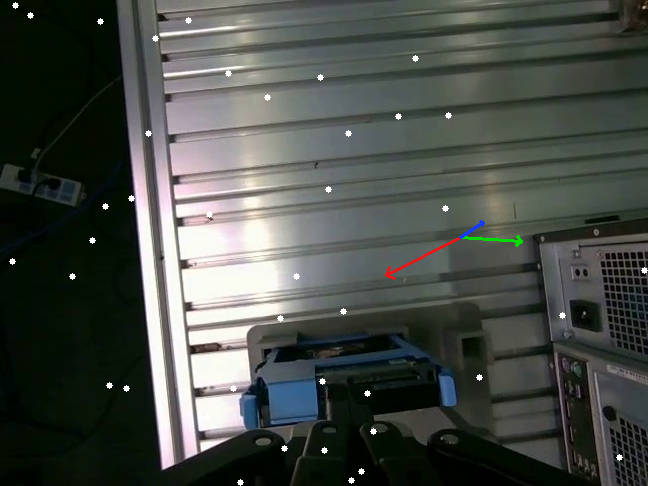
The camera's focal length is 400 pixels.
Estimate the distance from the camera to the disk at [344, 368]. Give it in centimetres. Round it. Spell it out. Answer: Twenty-four centimetres.
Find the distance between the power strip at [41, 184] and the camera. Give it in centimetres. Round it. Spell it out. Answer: One hundred seventeen centimetres.
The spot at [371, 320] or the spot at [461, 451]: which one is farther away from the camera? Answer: The spot at [371, 320].
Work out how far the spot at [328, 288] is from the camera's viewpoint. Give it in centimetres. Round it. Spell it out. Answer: Thirty-eight centimetres.
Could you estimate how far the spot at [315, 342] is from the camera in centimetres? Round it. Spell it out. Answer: Thirty-five centimetres.
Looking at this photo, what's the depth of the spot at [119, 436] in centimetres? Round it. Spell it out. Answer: One hundred seventeen centimetres.
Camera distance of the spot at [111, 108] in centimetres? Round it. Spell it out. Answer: One hundred twenty-one centimetres.
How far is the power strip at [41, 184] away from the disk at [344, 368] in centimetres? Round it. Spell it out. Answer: One hundred twenty-eight centimetres.
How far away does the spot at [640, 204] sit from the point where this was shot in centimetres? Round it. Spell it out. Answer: Thirty-nine centimetres.
